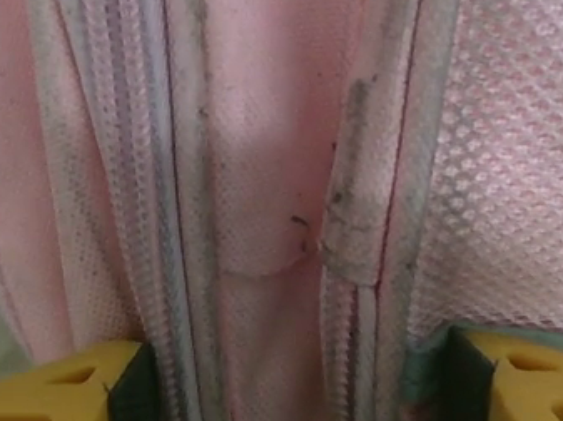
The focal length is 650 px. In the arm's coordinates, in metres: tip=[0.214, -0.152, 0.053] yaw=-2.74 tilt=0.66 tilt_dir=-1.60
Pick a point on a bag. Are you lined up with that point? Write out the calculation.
Bag: at (323, 49)
Spot straight below the gripper: (291, 363)
Offset right in the picture: about -0.001 m
Offset up in the picture: about 0.044 m
Picture right, in the arm's axes = (cos(yaw), sin(yaw)) = (cos(-2.74), sin(-2.74)) = (-0.920, -0.391)
Picture up, in the arm's axes = (-sin(yaw), cos(yaw)) = (0.391, -0.920)
Move = offset right * picture right + offset up * picture up = -0.001 * (-0.920, -0.391) + 0.044 * (0.391, -0.920) = (0.018, -0.040) m
New position = tip + move = (0.214, -0.152) + (0.018, -0.040) = (0.232, -0.192) m
Distance to move = sqrt(0.018^2 + (-0.040)^2) = 0.044 m
Lined up (within 0.02 m)? 0.044 >= 0.02, so no
